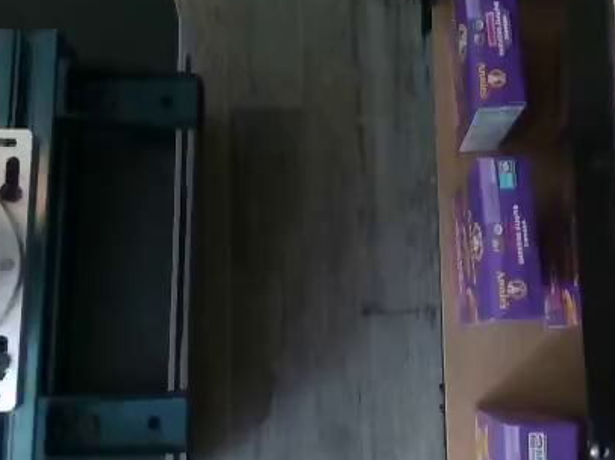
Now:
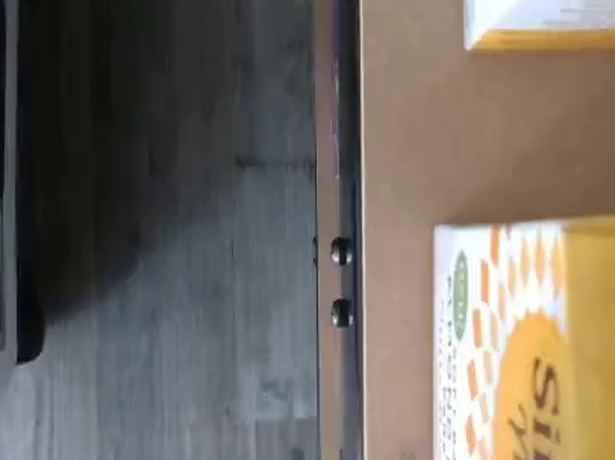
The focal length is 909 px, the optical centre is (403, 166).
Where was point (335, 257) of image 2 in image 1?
[594, 453]
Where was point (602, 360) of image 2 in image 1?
out of view
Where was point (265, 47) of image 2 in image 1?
[388, 201]
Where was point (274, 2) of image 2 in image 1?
[396, 159]
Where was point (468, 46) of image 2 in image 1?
out of view
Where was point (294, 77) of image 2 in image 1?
[415, 229]
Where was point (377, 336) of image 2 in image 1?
out of view
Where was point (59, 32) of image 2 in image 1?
[203, 191]
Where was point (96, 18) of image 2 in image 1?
[235, 178]
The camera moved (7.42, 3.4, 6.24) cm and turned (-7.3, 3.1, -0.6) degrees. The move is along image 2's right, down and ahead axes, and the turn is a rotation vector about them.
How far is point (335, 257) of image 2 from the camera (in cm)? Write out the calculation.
Match in image 1: (594, 453)
Lens distortion: small
Corrected for the turn = (594, 453) rotated by (7.3, -3.1, 0.6) degrees = (536, 329)
Shift in x = 536 - 335 = 201 px
Pixels from centre = 536 - 403 = 133 px
Depth = (focal length * move right - pixels from centre * move ahead) / shift = (909 * 7.42 - 133 * 6.24) / 201 = (6744.78 - 829.92) / 201 = 5914.86 / 201 = 29.4 cm
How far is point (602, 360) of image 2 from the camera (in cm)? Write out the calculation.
Match in image 1: out of view, so can't triangulate
Depth ≈ 11.9 cm
